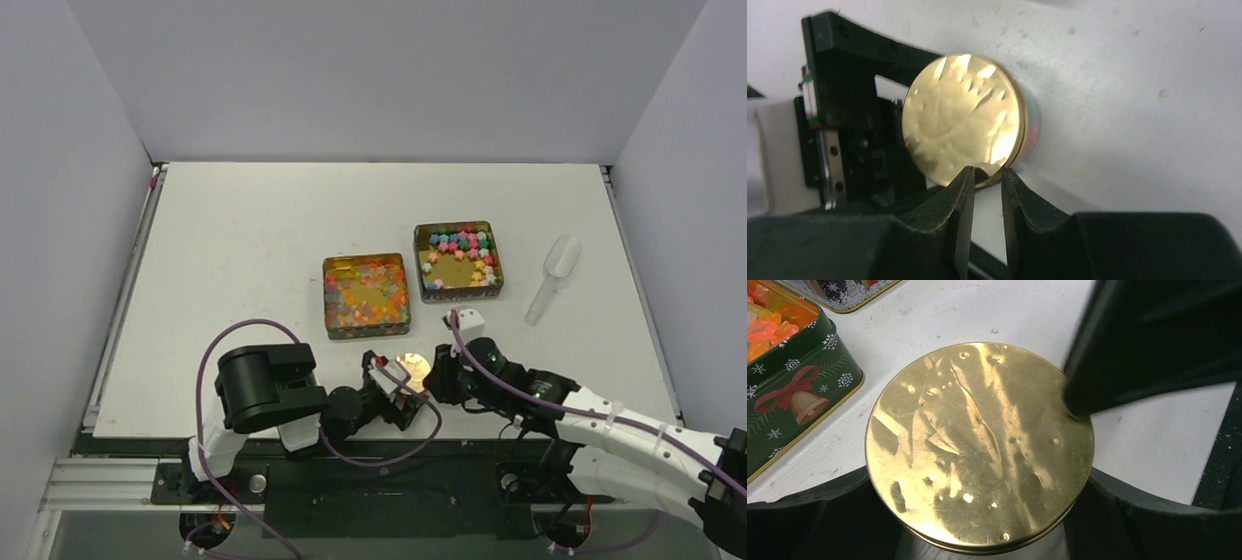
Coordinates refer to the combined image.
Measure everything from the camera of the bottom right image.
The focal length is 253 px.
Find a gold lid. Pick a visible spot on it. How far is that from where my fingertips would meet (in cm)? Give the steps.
Where the fingertips would meet: at (984, 451), depth ≈ 14.9 cm
Gold lid: at (977, 446), depth ≈ 8.6 cm
Ahead = object depth − fingertip depth = 8.6 − 14.9 = -6.3 cm
Right of the fingertips ≈ 0.0 cm
Down from the fingertips ≈ -0.9 cm
Total distance = √(ahead² + right² + down²) = √((-6.3)² + 0.0² + (-0.9)²) = 6.4 cm
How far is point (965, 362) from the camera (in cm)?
10.3
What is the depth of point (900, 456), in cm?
8.4
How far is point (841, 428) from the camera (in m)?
0.162
